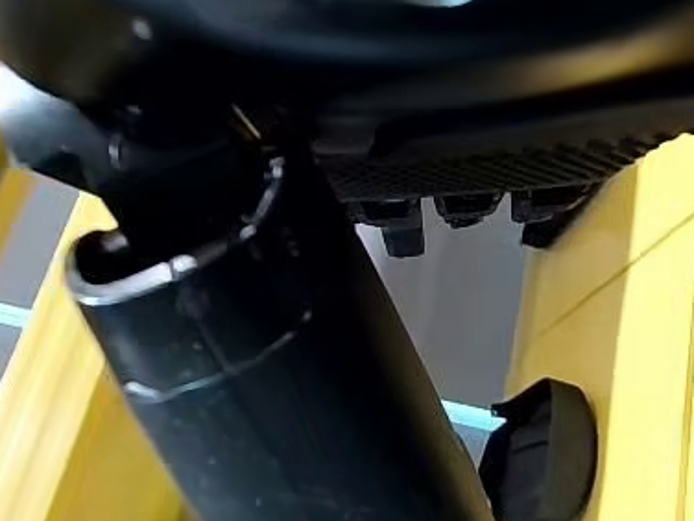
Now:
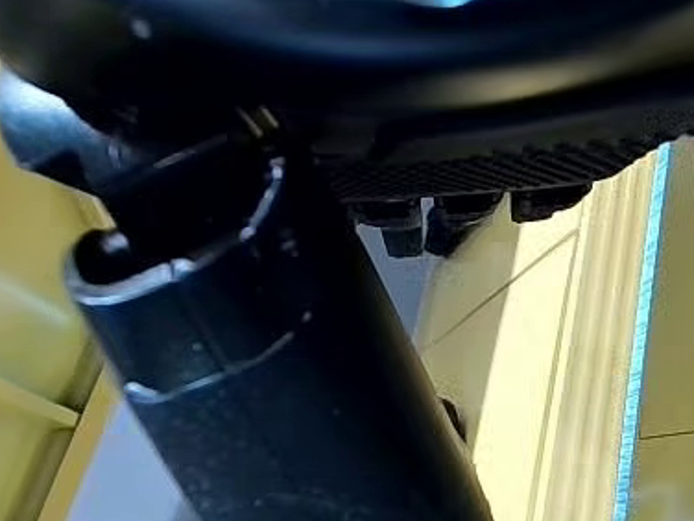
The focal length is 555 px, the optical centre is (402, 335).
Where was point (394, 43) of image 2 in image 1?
on the gripper
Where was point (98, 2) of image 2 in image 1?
on the gripper
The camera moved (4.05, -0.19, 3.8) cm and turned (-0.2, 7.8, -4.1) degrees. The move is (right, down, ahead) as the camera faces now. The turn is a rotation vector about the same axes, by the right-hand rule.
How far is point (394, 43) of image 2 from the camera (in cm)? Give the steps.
Match in image 1: it moves with the camera, so can't triangulate
Depth by eye ≈ 4.8 cm
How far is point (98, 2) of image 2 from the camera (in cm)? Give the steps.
Match in image 1: it moves with the camera, so can't triangulate
Depth by eye ≈ 4.4 cm
